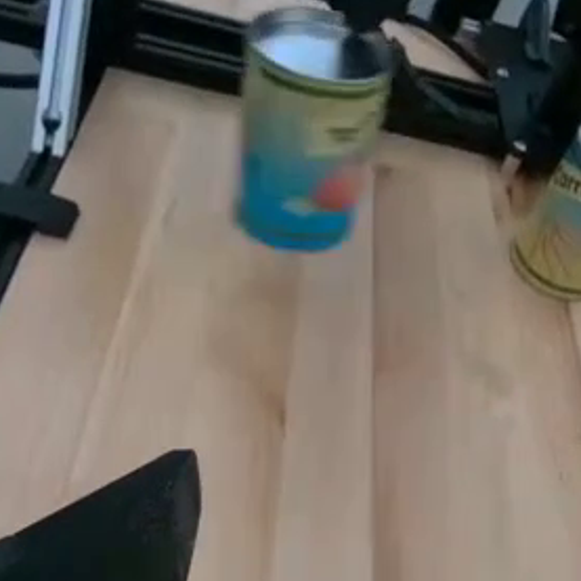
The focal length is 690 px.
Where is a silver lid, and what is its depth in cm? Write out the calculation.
Pixel: (303, 38)
Edge pixels: (248, 30), (390, 58)
Size in the image = √((390 − 248)² + (58 − 30)²) = 145 px
True size ≈ 7.4 cm
Distance from the camera = focal length × true size ÷ size in the image = 690 × 7.4 ÷ 145 = 35.2 cm
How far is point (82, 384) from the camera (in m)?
0.328
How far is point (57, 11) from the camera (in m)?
0.407
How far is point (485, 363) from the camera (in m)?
0.408
